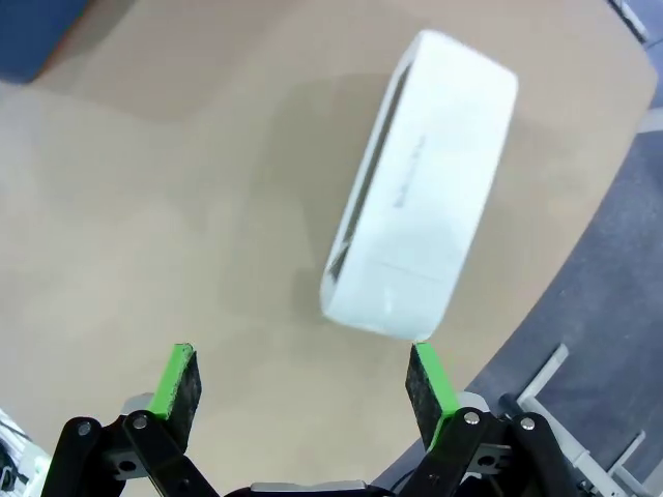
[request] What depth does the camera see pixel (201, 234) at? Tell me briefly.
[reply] 8 inches, roughly.
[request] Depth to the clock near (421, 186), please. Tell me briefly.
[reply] Estimated at 5 inches.
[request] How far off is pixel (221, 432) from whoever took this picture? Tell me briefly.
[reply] 9 inches, roughly.
